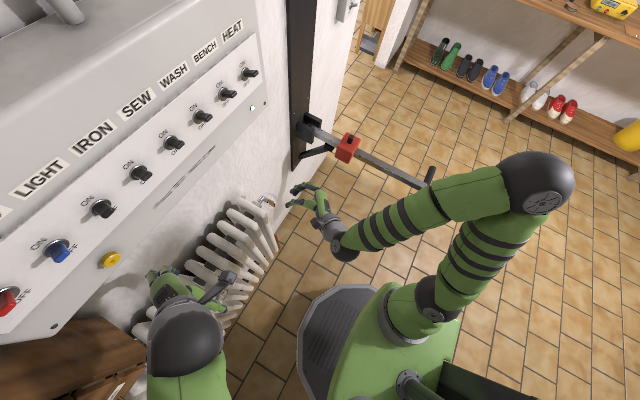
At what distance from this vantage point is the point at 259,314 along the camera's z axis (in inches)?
54.44

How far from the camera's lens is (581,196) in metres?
2.00

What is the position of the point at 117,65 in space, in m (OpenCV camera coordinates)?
(-0.197, -0.131, 0.221)

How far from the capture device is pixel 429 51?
237.5 centimetres

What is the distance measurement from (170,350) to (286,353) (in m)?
1.30

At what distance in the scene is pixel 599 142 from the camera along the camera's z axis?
82.20 inches

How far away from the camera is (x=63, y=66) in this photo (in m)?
0.20

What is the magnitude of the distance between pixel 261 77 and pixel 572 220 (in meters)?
2.68

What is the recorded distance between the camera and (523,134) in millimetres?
2227

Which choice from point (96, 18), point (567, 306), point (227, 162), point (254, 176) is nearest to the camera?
point (96, 18)

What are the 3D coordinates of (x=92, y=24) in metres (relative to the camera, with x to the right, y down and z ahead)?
(-0.220, -0.170, 0.220)

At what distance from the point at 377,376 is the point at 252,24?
923 mm

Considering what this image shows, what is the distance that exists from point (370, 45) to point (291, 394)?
3.16 meters

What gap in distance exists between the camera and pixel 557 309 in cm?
157.9

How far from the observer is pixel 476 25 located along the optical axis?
2204 mm

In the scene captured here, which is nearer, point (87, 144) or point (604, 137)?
point (87, 144)

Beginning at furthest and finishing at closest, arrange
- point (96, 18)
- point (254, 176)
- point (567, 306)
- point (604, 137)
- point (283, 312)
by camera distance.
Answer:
point (604, 137) > point (567, 306) > point (283, 312) > point (254, 176) > point (96, 18)

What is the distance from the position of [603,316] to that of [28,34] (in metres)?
2.82

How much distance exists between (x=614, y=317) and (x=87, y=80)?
111.55 inches

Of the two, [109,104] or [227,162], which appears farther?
[227,162]

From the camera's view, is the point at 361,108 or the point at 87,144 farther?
the point at 361,108

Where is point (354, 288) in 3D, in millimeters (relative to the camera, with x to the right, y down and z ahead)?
(190, 488, 1251)

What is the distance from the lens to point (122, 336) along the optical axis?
45.7 centimetres
